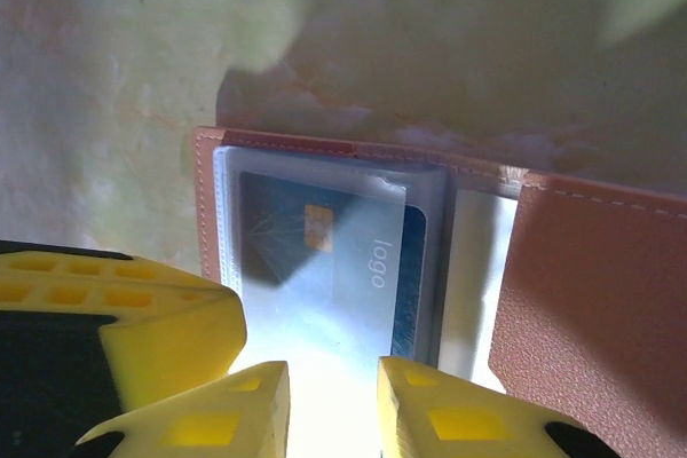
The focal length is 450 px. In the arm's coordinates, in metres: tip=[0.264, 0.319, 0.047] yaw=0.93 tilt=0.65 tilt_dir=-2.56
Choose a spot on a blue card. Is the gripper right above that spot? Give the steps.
Blue card: pixel (333, 245)
Going straight down, the gripper lands at: (374, 344)
Error right in the image ≈ -0.011 m
Error up in the image ≈ 0.023 m
Image right, in the arm's axes = (cos(yaw), sin(yaw)) = (cos(0.93), sin(0.93)) = (0.598, 0.802)
Image up, in the arm's axes = (-sin(yaw), cos(yaw)) = (-0.802, 0.598)
Move = error right × image right + error up × image up = -0.011 × (0.598, 0.802) + 0.023 × (-0.802, 0.598) = (-0.025, 0.005) m
Goal = tip + move = (0.264, 0.319) + (-0.025, 0.005) = (0.239, 0.324) m
Distance to move = √((-0.025)² + 0.005²) = 0.025 m
Lined up (within 0.02 m)? 0.025 ≥ 0.02, so no
